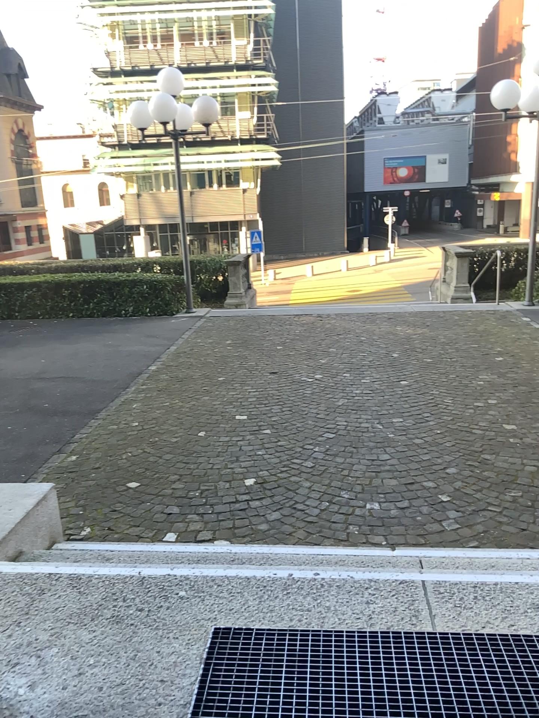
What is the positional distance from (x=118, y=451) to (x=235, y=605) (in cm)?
277

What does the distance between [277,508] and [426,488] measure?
1029 mm

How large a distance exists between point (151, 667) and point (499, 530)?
7.33ft

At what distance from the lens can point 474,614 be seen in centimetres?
217

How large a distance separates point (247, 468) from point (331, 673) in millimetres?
2562

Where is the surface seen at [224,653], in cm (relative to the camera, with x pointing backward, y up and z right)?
(-202, -103, -15)

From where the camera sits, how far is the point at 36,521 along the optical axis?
3.14 meters

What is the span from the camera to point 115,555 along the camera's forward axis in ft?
8.89

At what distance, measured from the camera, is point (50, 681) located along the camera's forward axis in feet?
6.41

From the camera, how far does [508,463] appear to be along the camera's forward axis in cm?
432

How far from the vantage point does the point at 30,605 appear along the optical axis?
2342 millimetres

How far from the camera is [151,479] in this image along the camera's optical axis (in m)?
4.31

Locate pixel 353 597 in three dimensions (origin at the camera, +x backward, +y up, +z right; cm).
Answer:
(-231, -95, 33)

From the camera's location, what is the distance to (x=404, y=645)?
202 cm

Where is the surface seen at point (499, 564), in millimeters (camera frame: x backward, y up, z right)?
(-2514, -898, 977)

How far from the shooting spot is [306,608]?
2250 millimetres
